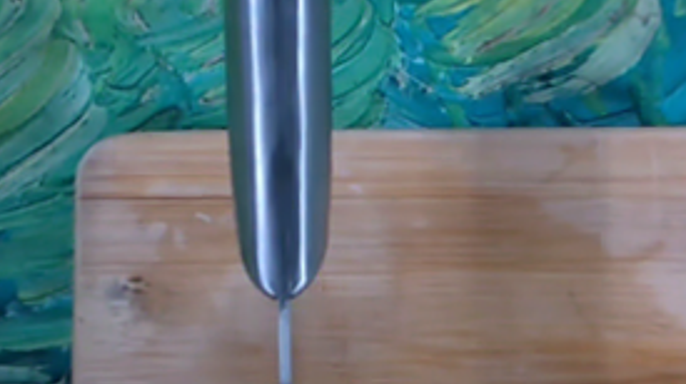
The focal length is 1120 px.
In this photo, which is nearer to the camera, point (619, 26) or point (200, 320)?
point (200, 320)

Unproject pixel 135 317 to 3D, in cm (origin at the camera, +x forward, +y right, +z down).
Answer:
(29.6, -5.4, 3.3)

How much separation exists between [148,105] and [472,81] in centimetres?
9.1

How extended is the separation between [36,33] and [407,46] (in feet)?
0.346

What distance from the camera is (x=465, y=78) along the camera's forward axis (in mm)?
317

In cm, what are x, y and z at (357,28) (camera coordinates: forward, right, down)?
(31.7, 0.4, -4.6)

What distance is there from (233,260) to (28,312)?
0.060 metres

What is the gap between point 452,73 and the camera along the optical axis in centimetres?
31.7

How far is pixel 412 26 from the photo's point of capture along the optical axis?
31.7 centimetres

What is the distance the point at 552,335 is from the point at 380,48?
0.297 feet

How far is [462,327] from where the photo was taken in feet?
0.984

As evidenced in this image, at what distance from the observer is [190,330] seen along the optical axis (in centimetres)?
29.7

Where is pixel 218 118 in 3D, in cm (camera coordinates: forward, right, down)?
(31.3, -3.5, -2.1)

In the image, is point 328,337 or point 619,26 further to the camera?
point 619,26

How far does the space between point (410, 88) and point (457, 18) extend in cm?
2.4

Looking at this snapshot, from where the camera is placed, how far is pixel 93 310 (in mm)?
295

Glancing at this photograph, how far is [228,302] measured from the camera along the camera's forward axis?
0.297m

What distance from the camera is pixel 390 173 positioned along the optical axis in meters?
0.301

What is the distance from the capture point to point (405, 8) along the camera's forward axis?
318mm

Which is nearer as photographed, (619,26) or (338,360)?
(338,360)
